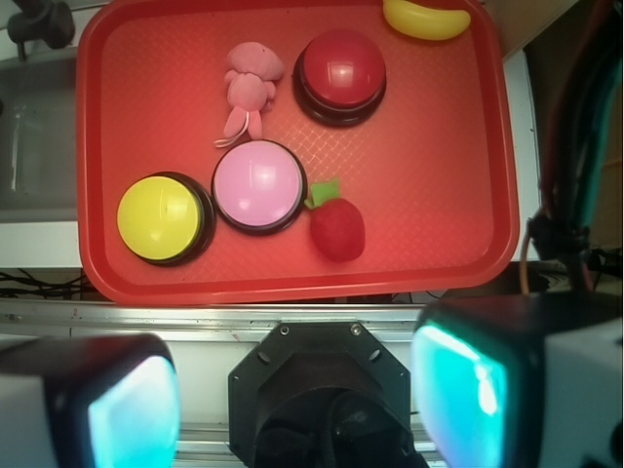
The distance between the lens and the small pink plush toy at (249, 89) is 264mm.
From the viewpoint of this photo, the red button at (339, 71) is 262mm away.
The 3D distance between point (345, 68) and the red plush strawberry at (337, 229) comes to 134mm.
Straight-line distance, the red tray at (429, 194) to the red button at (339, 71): 136mm.
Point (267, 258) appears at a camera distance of 294mm.
